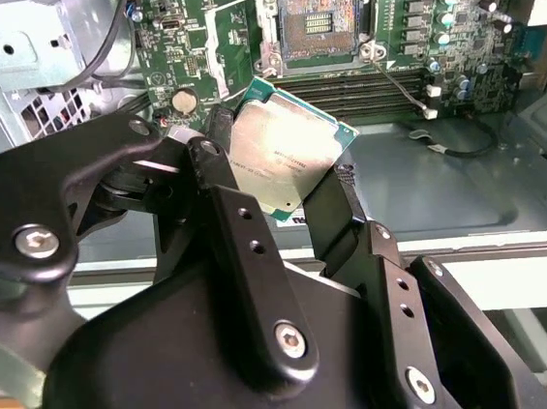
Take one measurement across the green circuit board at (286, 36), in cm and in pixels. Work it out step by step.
Real span ≈ 30.0 cm
Edge pixels: (136, 36), (537, 36)
Apparent span = 537 − 136 = 401 px
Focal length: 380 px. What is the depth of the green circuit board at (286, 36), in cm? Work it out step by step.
Distance from the camera = focal length × real span / apparent span = 380 × 30.0 / 401 = 28.4 cm
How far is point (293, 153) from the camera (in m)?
0.146
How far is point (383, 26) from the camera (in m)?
0.285
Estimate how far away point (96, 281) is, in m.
0.236
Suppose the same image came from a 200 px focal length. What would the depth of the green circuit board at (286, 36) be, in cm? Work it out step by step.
Distance from the camera = focal length × real span / apparent span = 200 × 30.0 / 401 = 15.0 cm
